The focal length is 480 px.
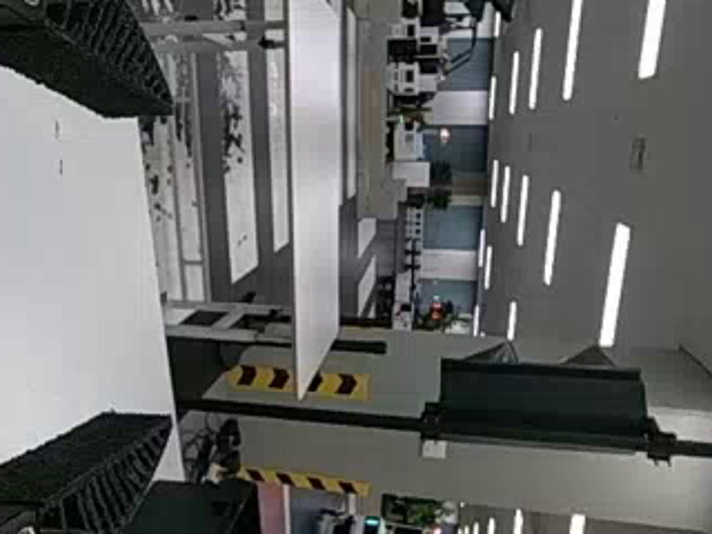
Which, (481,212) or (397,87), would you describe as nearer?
(397,87)

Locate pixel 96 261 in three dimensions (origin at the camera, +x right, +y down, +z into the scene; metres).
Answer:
(-0.293, -0.006, 0.544)

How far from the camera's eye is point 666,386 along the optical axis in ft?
8.315

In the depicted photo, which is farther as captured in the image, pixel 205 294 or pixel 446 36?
pixel 446 36

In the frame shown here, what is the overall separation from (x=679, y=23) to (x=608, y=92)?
1.321 metres

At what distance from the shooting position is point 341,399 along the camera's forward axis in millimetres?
2634

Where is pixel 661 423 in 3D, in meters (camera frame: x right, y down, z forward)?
(1.490, 0.766, 2.333)

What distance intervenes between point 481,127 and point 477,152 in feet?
2.032

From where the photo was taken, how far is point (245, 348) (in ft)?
9.296

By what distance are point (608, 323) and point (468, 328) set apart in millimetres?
8381

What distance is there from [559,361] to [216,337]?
211.8cm

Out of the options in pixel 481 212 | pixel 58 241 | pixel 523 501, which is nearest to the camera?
pixel 58 241

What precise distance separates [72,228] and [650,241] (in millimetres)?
3956

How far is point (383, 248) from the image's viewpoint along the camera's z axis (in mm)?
10175

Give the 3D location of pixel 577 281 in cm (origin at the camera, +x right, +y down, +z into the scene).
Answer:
(242.2, 15.9, 526.4)

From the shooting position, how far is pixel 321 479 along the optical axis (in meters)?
2.747

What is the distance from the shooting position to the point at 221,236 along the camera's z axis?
254.7 cm

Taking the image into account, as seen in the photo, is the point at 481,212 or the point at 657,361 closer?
the point at 657,361

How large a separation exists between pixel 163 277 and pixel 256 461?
136.8cm

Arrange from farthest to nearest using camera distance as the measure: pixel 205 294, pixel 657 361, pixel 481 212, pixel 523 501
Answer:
1. pixel 481 212
2. pixel 657 361
3. pixel 523 501
4. pixel 205 294

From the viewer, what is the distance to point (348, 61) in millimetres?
5627

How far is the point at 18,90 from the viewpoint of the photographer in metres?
0.432

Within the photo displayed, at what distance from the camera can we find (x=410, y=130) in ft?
29.612
